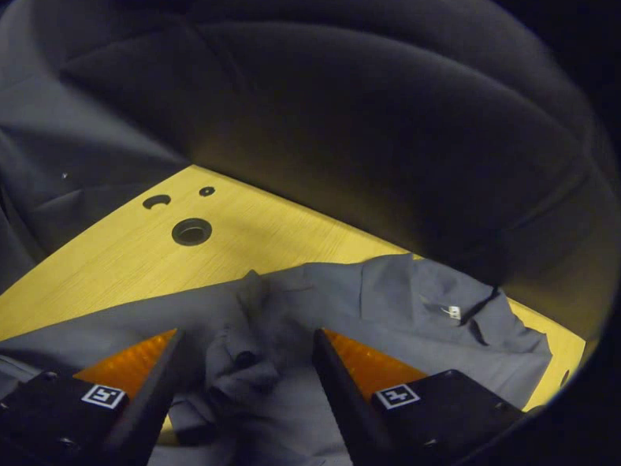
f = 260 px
Query: Depth reading at the yellow table seen at [115, 261], in centimetres?
Result: 27.9
Query: What is the distance between the camera and the grey shirt seen at [296, 317], in centimetres?
Result: 23.9
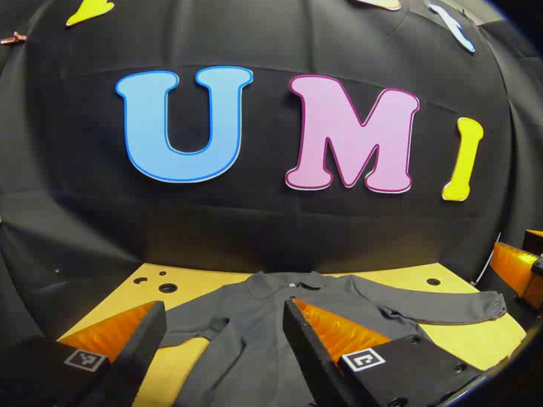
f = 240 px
Query: Depth reading at the dark grey long-sleeved shirt seen at [240, 373], in centimetres?
Result: 31.5
Query: What is the distance between the camera and point [300, 242], in centimetres?
Result: 65.8
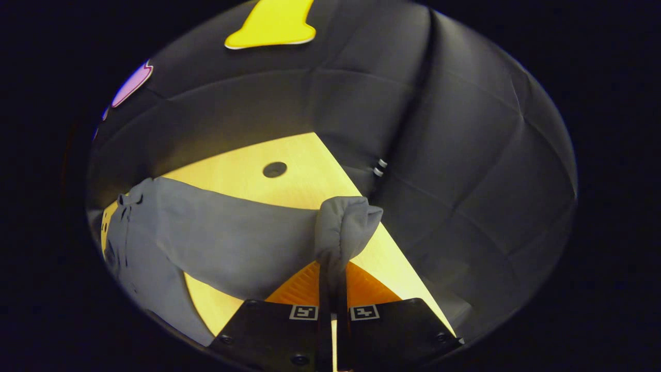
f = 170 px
Query: Depth reading at the bare wooden table seen at [304, 181], in centimetres?
Result: 30.3
Query: What is the distance between the camera and point [370, 131], in centimetres?
Result: 47.7
